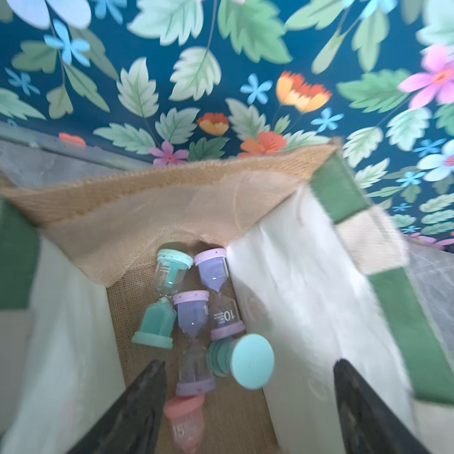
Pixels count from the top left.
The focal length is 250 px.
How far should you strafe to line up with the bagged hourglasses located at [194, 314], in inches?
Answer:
My estimate is 2.8 in left.
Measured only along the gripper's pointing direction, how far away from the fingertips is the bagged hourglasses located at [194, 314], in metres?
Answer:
Still 0.157 m.
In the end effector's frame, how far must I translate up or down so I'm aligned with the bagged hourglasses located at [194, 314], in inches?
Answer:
Go 5.0 in down.
